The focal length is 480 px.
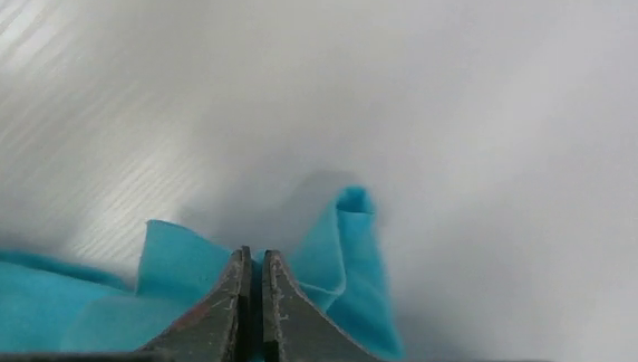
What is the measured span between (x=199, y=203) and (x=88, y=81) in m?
0.062

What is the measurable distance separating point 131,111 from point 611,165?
7.76 inches

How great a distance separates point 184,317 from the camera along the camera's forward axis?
90 millimetres

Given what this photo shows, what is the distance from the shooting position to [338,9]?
0.188m

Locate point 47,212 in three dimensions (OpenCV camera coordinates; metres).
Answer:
(-0.103, 0.012, 0.173)

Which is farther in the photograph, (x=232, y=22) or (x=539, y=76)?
(x=539, y=76)

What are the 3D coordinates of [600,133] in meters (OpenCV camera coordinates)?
(0.116, -0.019, 0.211)

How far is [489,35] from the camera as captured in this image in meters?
0.200

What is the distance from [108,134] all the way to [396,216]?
11.7 centimetres

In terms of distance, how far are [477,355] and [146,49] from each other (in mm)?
182

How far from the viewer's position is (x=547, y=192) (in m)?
0.208

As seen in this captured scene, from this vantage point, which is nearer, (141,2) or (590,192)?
(141,2)

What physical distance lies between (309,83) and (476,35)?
0.070m

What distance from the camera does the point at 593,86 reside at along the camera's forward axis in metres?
0.209

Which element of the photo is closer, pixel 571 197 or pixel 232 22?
pixel 232 22

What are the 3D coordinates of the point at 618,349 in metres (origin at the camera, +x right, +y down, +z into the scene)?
(0.129, 0.073, 0.219)

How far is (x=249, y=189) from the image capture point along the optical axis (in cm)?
18.6

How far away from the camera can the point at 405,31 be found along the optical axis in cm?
19.3

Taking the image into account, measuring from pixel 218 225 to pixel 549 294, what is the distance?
0.142m

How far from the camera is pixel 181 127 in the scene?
18.0 centimetres

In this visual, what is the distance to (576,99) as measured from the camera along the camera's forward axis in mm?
208
